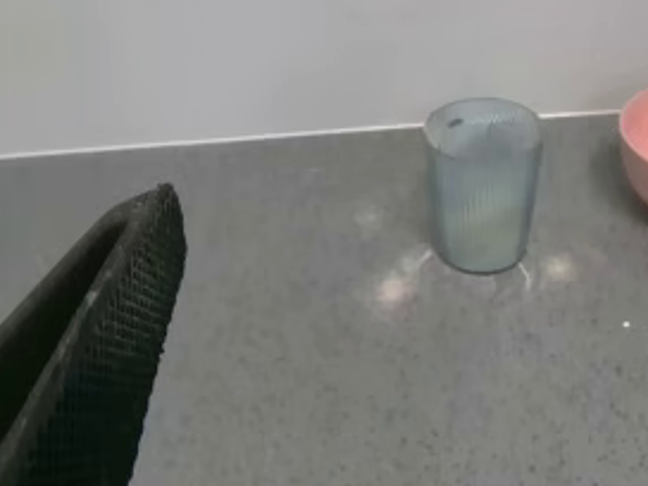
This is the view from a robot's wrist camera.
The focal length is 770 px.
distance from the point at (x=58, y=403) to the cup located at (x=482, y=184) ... 43.8 cm
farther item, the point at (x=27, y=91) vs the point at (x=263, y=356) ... the point at (x=27, y=91)
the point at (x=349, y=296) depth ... 57.6 cm
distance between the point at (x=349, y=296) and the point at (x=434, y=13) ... 27.3 cm
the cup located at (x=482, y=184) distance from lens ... 49.7 cm
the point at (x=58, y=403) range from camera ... 8.3 cm
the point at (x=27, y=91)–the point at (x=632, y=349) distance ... 58.0 cm
